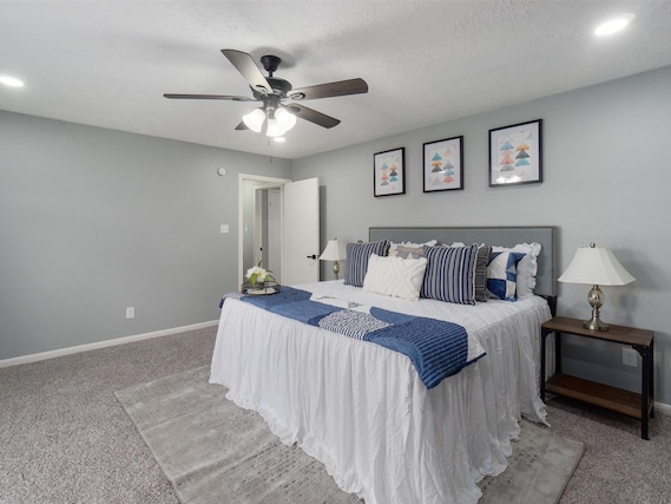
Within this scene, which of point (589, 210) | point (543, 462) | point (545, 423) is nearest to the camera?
point (543, 462)

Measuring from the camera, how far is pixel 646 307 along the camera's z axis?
2.43 metres

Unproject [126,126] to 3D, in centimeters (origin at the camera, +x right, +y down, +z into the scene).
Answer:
(-225, -134, 360)

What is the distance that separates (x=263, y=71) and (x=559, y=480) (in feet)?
9.79

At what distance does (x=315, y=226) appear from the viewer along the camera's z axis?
470 centimetres

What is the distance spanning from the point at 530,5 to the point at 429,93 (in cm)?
110

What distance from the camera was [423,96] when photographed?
9.32ft

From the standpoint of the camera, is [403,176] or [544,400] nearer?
[544,400]

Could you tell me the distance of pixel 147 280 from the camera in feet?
13.0

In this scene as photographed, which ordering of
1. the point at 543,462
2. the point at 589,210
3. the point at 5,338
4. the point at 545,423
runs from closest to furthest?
the point at 543,462, the point at 545,423, the point at 589,210, the point at 5,338

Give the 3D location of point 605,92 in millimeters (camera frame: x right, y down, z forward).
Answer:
(2029, -1197, 2567)

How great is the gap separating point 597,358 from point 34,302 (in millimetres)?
5056

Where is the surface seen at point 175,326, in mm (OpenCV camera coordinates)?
(-2017, 934, 4207)

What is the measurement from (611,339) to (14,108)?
5.14m

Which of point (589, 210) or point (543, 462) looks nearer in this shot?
point (543, 462)

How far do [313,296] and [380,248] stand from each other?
1.01 meters

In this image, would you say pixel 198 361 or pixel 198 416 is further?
pixel 198 361

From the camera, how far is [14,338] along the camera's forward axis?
320 centimetres

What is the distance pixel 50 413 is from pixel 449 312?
2.88m

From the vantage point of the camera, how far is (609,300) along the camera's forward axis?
8.47 feet

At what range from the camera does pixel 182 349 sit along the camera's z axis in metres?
3.61

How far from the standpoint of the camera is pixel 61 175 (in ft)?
11.2

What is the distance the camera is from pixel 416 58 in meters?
2.22
